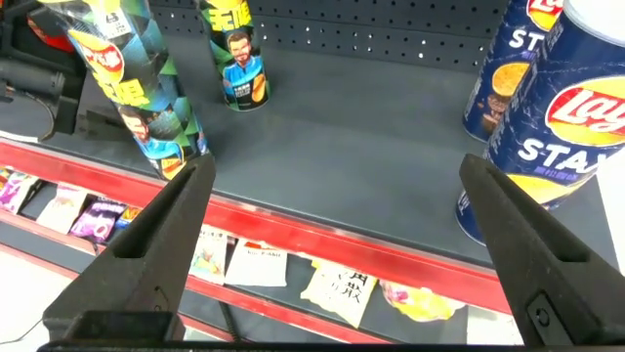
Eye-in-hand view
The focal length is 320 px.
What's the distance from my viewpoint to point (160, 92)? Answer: 27.6 cm
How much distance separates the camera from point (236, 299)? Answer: 72.2 cm
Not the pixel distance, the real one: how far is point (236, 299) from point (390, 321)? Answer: 33.5 cm
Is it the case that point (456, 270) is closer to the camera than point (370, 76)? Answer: Yes
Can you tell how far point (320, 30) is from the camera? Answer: 48.2 cm
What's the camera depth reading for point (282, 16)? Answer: 48.3 cm
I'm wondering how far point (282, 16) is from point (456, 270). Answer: 41.8 cm
